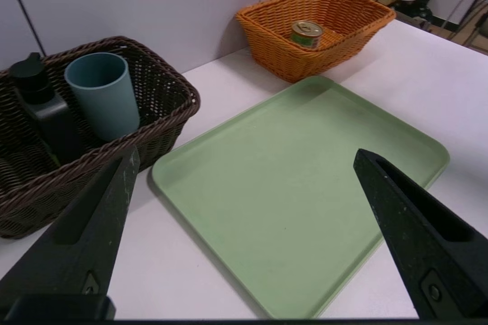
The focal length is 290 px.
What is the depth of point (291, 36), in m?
0.600
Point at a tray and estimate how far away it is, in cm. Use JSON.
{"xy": [259, 183], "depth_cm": 39.8}
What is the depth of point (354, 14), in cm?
63.5
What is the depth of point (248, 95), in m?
0.527
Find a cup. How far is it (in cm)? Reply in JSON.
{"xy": [96, 75], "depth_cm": 38.3}
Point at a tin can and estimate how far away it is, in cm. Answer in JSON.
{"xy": [307, 30], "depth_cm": 58.9}
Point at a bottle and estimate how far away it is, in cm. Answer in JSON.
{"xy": [46, 107], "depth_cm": 31.0}
